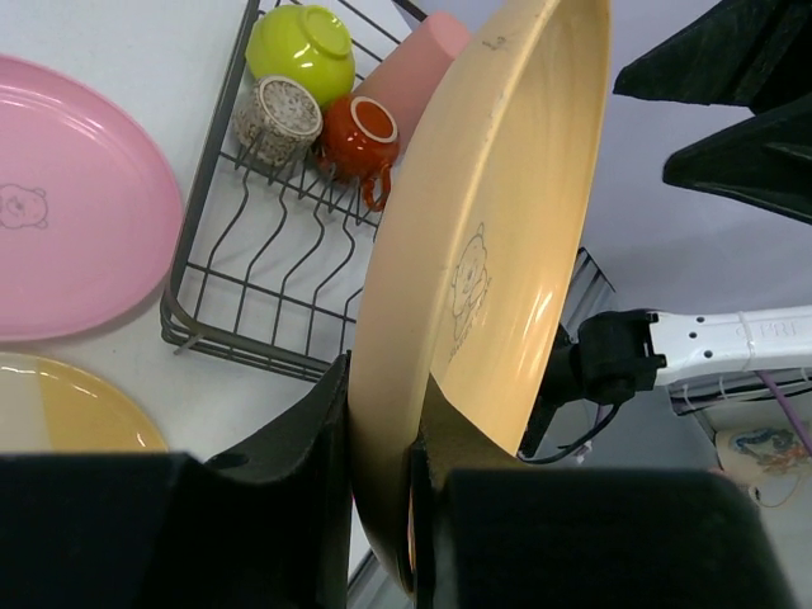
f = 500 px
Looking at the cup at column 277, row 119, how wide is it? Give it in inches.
Roughly 2.5 inches.
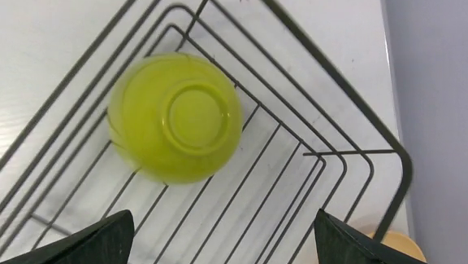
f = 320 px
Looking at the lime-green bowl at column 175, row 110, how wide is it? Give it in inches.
Roughly 4.1 inches.
